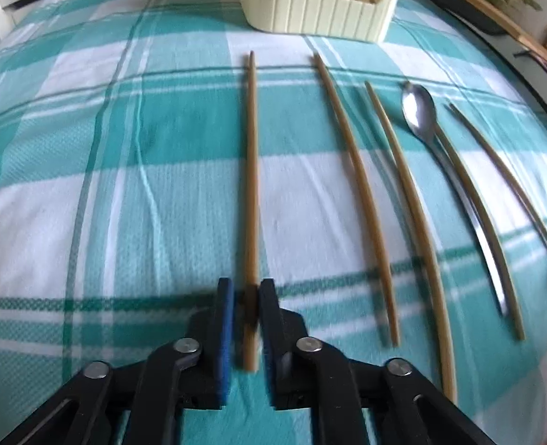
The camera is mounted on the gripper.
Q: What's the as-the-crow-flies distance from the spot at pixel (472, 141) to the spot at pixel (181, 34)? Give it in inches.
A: 11.4 in
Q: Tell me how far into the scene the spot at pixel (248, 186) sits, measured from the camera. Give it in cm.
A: 15.5 cm
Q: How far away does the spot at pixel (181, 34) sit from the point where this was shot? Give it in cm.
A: 23.3 cm
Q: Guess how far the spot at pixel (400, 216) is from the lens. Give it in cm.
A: 15.9 cm
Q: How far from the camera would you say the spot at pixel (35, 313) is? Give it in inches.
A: 4.1 in
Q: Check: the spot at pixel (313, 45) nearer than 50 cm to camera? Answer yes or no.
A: yes
